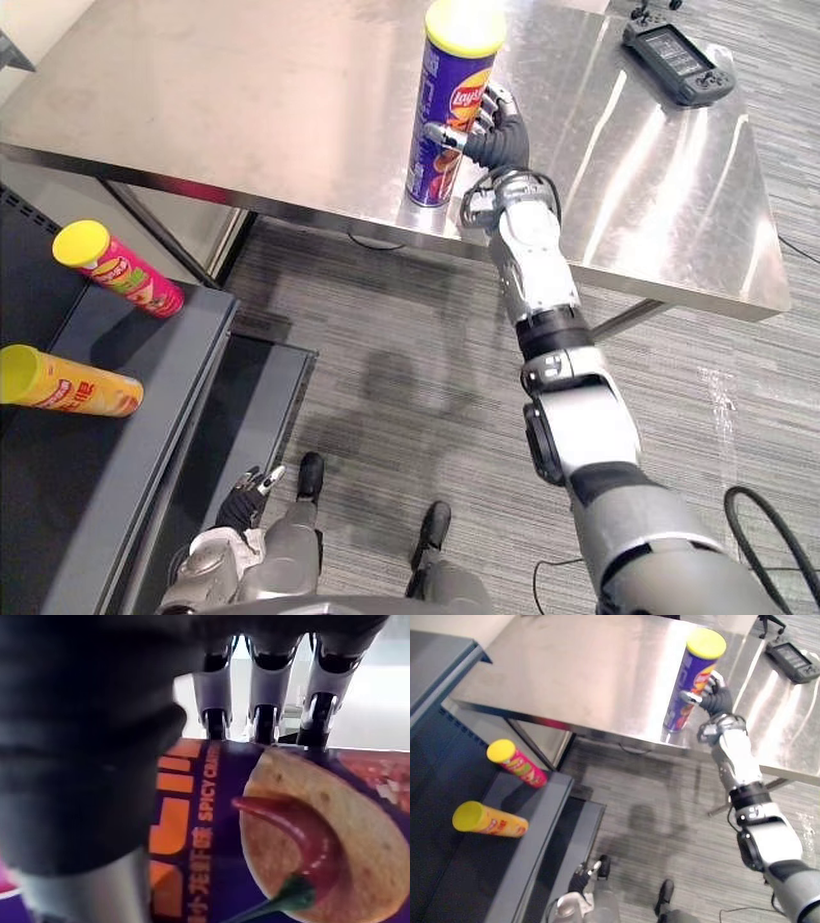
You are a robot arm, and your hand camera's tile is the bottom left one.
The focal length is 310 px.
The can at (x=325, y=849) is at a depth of 0.090 meters.
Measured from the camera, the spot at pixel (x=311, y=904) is 0.085 meters away.
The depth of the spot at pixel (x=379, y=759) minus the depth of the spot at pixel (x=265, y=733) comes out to -0.039 meters.
